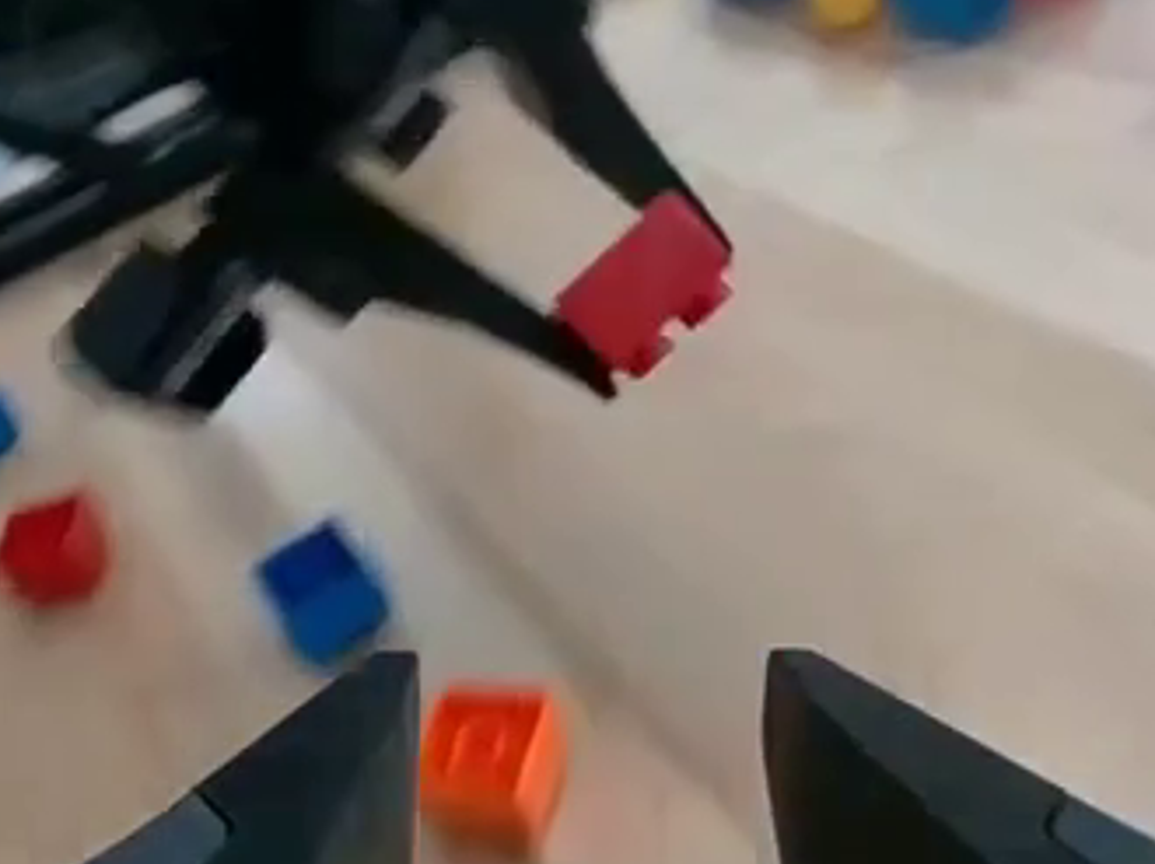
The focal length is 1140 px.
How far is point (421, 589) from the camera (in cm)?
36.0
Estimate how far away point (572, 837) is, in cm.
28.0
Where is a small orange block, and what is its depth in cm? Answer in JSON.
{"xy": [495, 753], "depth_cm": 27.9}
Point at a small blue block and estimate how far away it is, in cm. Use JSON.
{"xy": [316, 578], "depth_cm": 35.0}
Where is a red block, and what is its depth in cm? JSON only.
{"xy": [652, 281], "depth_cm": 23.7}
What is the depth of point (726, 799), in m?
0.275
